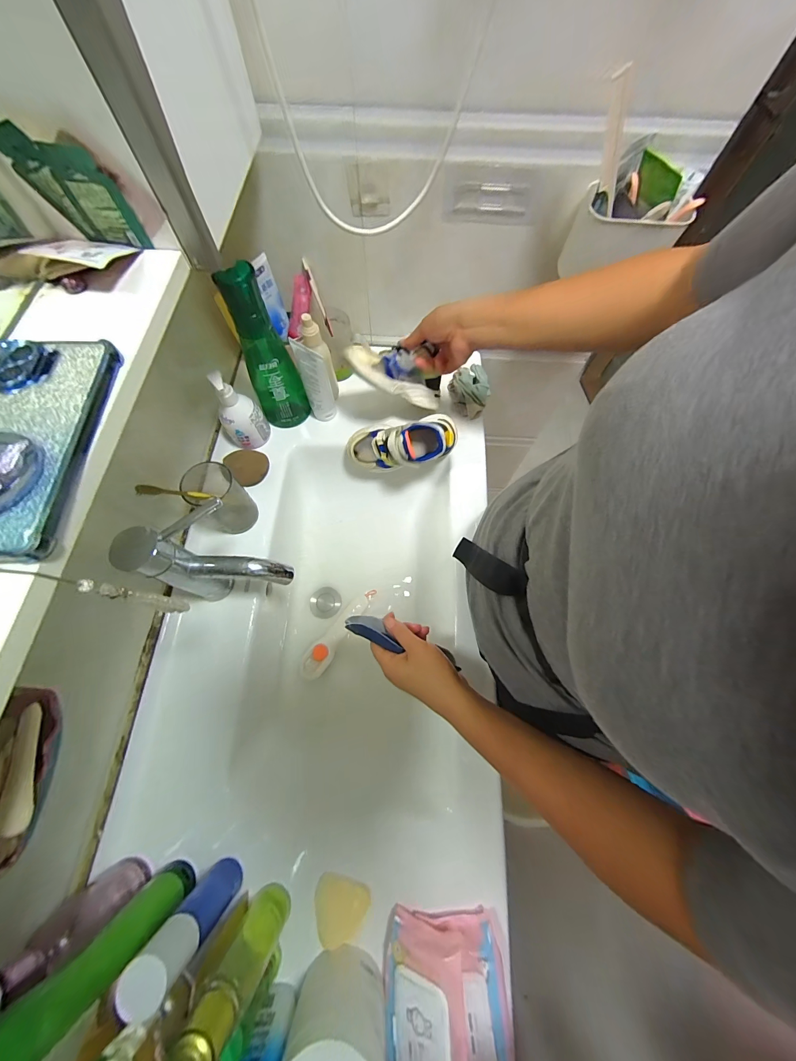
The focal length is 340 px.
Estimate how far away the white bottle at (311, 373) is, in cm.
57.4
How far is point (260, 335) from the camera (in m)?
0.487
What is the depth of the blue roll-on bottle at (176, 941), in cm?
32.3
